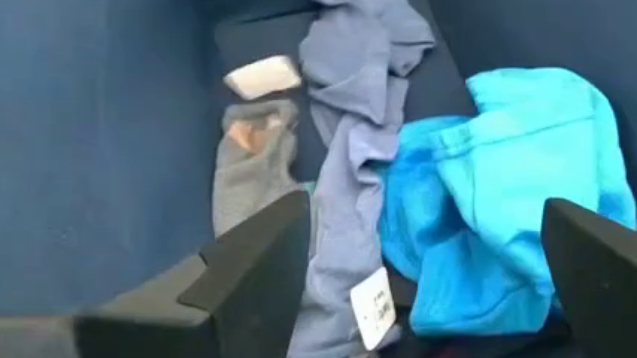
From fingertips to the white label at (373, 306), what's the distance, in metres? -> 0.184 metres
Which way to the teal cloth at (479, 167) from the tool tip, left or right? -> right
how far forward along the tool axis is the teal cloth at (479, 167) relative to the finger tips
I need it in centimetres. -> 12.0 centimetres
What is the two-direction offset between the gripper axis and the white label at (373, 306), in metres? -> left 0.017 metres, down 0.132 metres
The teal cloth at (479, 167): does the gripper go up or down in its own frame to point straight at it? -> down
